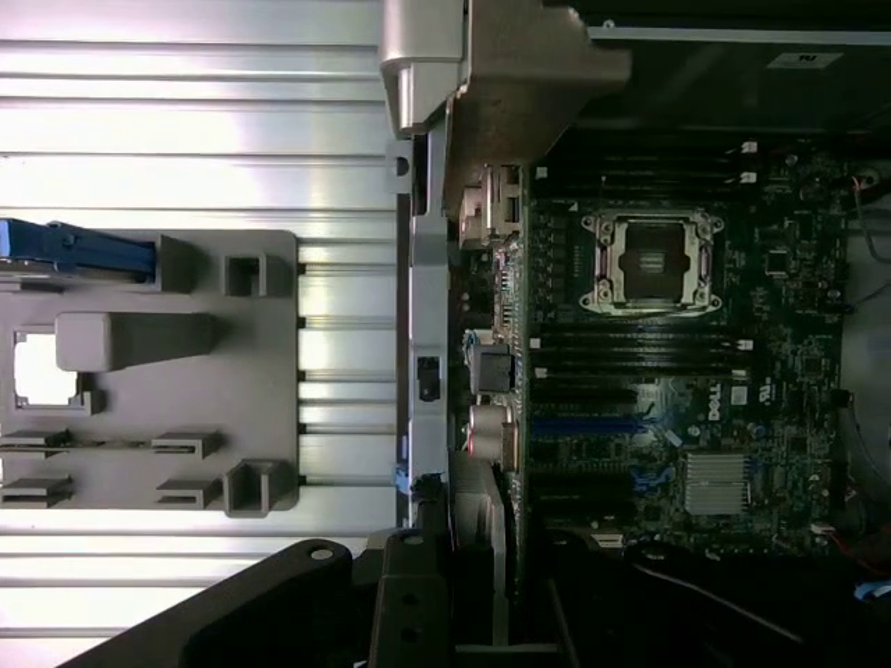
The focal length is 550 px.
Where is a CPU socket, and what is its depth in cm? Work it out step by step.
Position in the image: (655, 256)
Edges: (595, 263), (713, 263)
Apparent size = 713 - 595 = 118 px
Actual size ≈ 8.4 cm
Distance = focal length · actual size / apparent size = 550 · 8.4 / 118 = 39.2 cm
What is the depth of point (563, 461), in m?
0.394
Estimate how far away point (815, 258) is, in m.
0.388
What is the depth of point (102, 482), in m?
0.401
